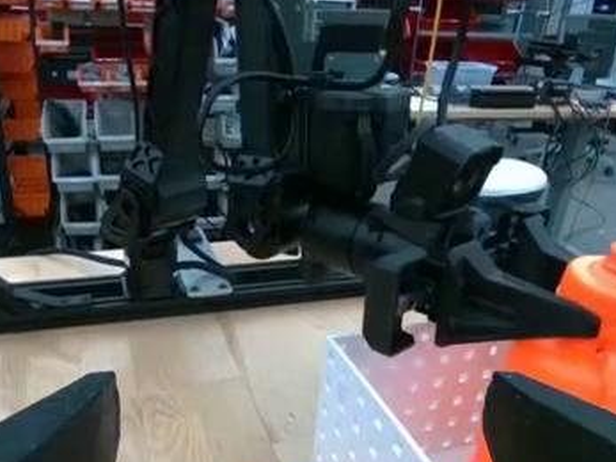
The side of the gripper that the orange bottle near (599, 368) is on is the right.
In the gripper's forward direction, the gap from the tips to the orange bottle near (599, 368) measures 6.6 inches.
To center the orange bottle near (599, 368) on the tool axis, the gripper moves 6.8 inches to the right and 3.3 inches down.
